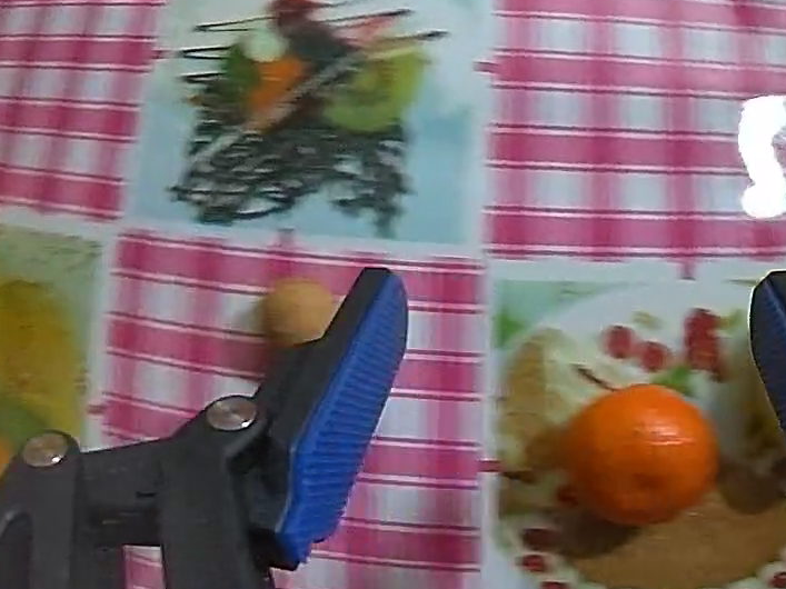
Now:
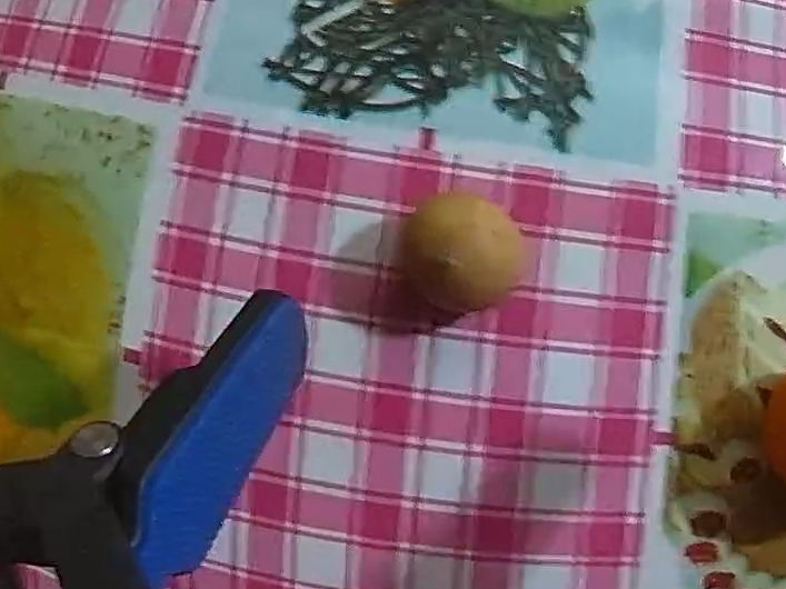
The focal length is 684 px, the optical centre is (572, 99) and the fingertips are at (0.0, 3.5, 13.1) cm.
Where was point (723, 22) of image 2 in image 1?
[527, 113]
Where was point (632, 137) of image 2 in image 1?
[444, 221]
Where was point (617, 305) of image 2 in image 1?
[439, 358]
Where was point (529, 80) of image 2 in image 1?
[360, 183]
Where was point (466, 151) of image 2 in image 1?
[315, 244]
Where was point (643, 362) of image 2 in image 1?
[464, 404]
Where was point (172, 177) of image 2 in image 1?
[115, 278]
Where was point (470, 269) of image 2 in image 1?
[301, 335]
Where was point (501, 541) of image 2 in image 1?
[361, 547]
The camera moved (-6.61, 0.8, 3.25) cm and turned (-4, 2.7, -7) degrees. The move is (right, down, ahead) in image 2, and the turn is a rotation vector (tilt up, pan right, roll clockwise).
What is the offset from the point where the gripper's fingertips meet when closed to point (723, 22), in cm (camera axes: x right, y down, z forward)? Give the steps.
Match in image 1: (527, 113)
Lens distortion: small
Without the rotation = (527, 113) rotated by (4, -2.7, 7) degrees = (496, 58)
Parallax in x = 496 - 723 = -227 px
Pixels from centre = 496 - 572 = -76 px
Depth = (focal length * move right - pixels from centre * move ahead) / parallax = (684 * (-6.61) - (-76) * 3.25) / (-227) = (-4521.24 - (-247)) / (-227) = -4274.24 / (-227) = 18.8 cm
Right of the camera = (x - centre x) * depth / focal length = (723 - 572) * 18.8 / 684 = 4.2 cm
Down from the camera = (y - centre y) * depth / focal length = (22 - 99) * 18.8 / 684 = -2.1 cm
Offset = (right, down, depth) - fingertips = (4.2, -2.1, 18.8) - (0.0, 3.5, 13.1) = (4.2, -5.6, 5.7) cm
Would closing now pinch that exact spot? no
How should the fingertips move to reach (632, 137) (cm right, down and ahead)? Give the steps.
Match in image 1: (444, 221)
Lens distortion: small
Without the rotation = (444, 221) rotated by (4, -2.7, 7) degrees = (401, 155)
Parallax in x = 401 - 632 = -231 px
Pixels from centre = 401 - 572 = -171 px
Depth = (focal length * move right - pixels from centre * move ahead) / parallax = (684 * (-6.61) - (-171) * 3.25) / (-231) = (-4521.24 - (-555.75)) / (-231) = -3965.49 / (-231) = 17.2 cm
Right of the camera = (x - centre x) * depth / focal length = (632 - 572) * 17.2 / 684 = 1.5 cm
Down from the camera = (y - centre y) * depth / focal length = (137 - 99) * 17.2 / 684 = 1.0 cm
Offset = (right, down, depth) - fingertips = (1.5, 1.0, 17.2) - (0.0, 3.5, 13.1) = (1.5, -2.5, 4.1) cm
Would closing now pinch that exact spot? no
